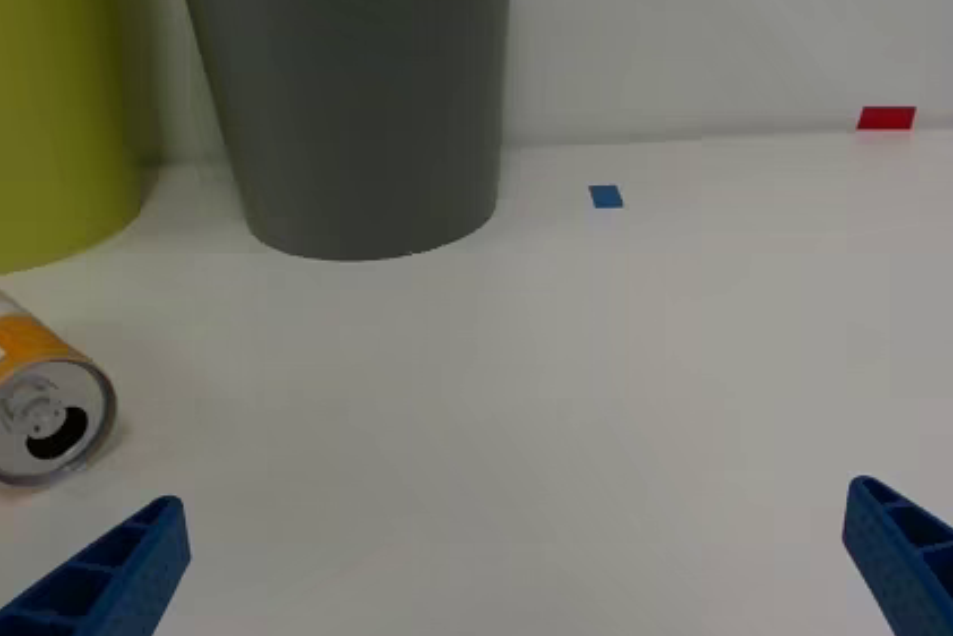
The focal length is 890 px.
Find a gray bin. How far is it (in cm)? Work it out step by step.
Pixel: (342, 39)
Opposite edges: (198, 41), (508, 31)
Span in pixels = √((508 - 198)² + (41 - 31)²) = 310 px
Physical span ≈ 16.5 cm
Distance = focal length × physical span / span in pixels = 890 × 16.5 / 310 = 47.4 cm
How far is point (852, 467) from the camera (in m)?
0.335
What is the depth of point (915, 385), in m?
0.382
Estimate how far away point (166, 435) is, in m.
0.360
